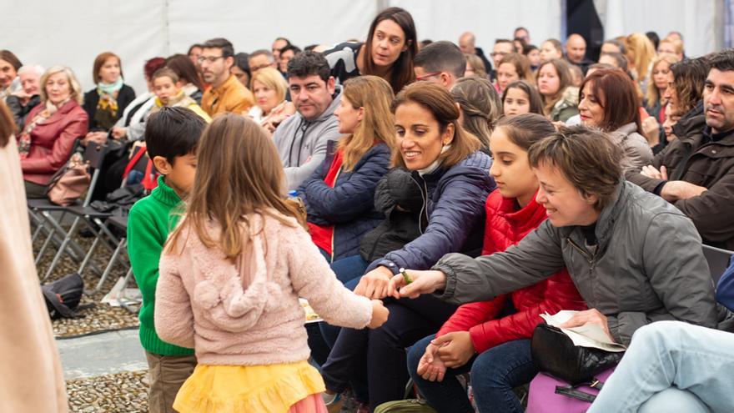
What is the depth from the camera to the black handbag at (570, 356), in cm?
304.3
